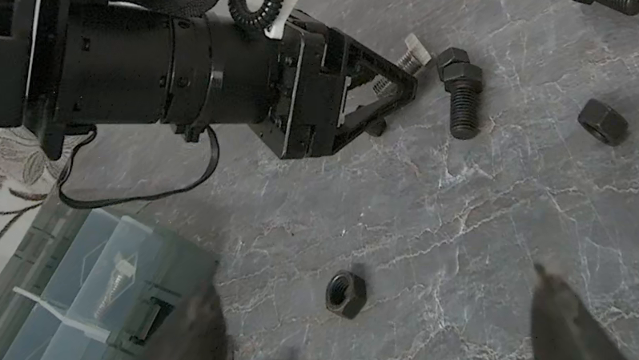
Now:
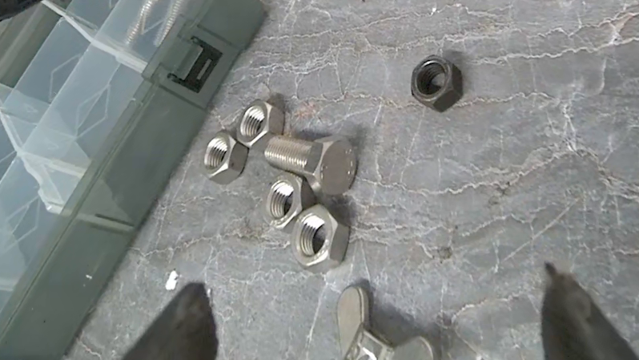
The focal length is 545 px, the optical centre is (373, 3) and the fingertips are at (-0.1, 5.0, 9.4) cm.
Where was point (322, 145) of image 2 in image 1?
out of view
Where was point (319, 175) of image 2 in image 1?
out of view
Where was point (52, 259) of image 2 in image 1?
out of view
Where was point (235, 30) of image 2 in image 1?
[188, 282]
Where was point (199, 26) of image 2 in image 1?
[157, 286]
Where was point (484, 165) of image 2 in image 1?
[383, 358]
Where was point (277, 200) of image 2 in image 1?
out of view
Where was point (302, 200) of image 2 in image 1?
out of view
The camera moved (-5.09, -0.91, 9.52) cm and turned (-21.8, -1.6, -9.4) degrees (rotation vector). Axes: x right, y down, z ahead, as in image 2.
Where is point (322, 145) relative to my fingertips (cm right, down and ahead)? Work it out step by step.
Same point in image 1: out of view, so can't triangulate
Estimated depth ≈ 24.8 cm
Right of the camera ≈ -2.4 cm
Down from the camera ≈ 6.1 cm
Offset = (right, down, depth) - fingertips = (-2.4, 6.1, 24.8) - (-0.1, 5.0, 9.4) = (-2.3, 1.1, 15.4) cm
Would closing now pinch that exact spot? no
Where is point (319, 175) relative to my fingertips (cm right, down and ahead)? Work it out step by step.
Same point in image 1: out of view, so can't triangulate
Estimated depth ≈ 24.5 cm
Right of the camera ≈ -2.5 cm
Down from the camera ≈ 7.3 cm
Offset = (right, down, depth) - fingertips = (-2.5, 7.3, 24.5) - (-0.1, 5.0, 9.4) = (-2.4, 2.3, 15.1) cm
Would closing now pinch that exact spot? no
